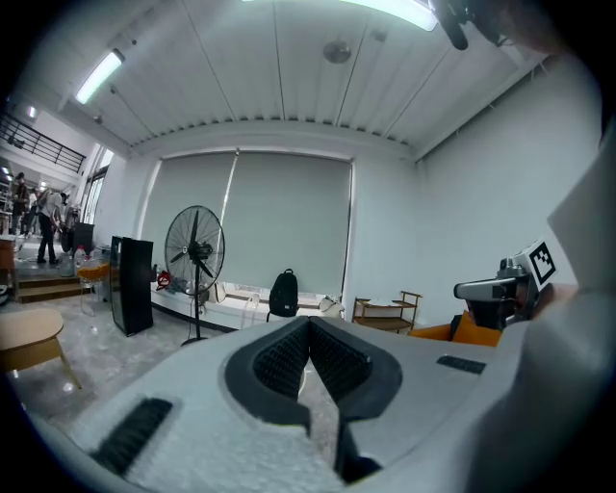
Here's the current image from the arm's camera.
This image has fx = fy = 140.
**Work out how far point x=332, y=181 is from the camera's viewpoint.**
Somewhere near 76.7 inches.

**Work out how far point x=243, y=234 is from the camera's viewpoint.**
Somewhere near 72.2 inches.

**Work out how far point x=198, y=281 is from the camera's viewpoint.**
Somewhere near 45.4 inches.

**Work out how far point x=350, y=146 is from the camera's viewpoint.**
Somewhere near 71.7 inches.

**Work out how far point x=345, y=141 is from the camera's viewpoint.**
Somewhere near 69.1 inches.

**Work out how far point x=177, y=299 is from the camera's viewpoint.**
Somewhere near 60.5 inches.

